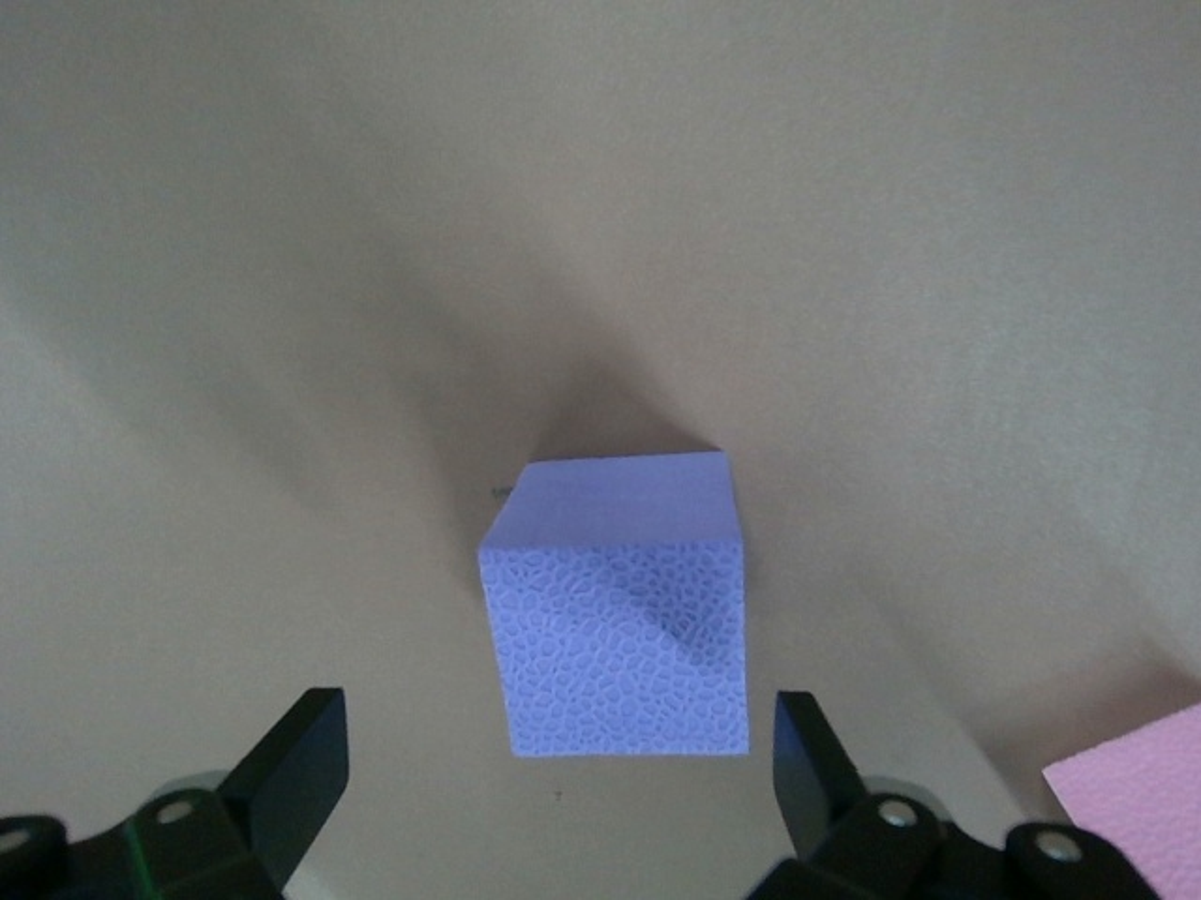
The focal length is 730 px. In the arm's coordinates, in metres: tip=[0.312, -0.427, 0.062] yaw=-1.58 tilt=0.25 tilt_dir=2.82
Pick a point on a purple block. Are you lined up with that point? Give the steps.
Purple block: pixel (610, 557)
Where the gripper would land: (566, 702)
Error right in the image: about 0.011 m
Error up in the image: about 0.040 m
Image right, in the arm's axes = (cos(yaw), sin(yaw)) = (cos(-1.58), sin(-1.58)) = (-0.009, -1.000)
Image up, in the arm's axes = (-sin(yaw), cos(yaw)) = (1.000, -0.009)
Move = error right * image right + error up * image up = 0.011 * (-0.009, -1.000) + 0.040 * (1.000, -0.009) = (0.040, -0.011) m
Target = tip + move = (0.312, -0.427) + (0.040, -0.011) = (0.352, -0.438) m
Length of the move = sqrt(0.040^2 + (-0.011)^2) = 0.041 m
Lined up (within 0.02 m)? 0.041 >= 0.02, so no
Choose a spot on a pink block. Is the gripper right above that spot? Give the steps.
Pink block: pixel (1132, 788)
Where the gripper would land: (566, 702)
Error right in the image: about 0.167 m
Error up in the image: about -0.057 m
Image right, in the arm's axes = (cos(yaw), sin(yaw)) = (cos(-1.58), sin(-1.58)) = (-0.009, -1.000)
Image up, in the arm's axes = (-sin(yaw), cos(yaw)) = (1.000, -0.009)
Move = error right * image right + error up * image up = 0.167 * (-0.009, -1.000) + (-0.057) * (1.000, -0.009) = (-0.059, -0.166) m
Target = tip + move = (0.312, -0.427) + (-0.059, -0.166) = (0.253, -0.593) m
Length of the move = sqrt((-0.059)^2 + (-0.166)^2) = 0.176 m
Lined up (within 0.02 m)? 0.176 >= 0.02, so no
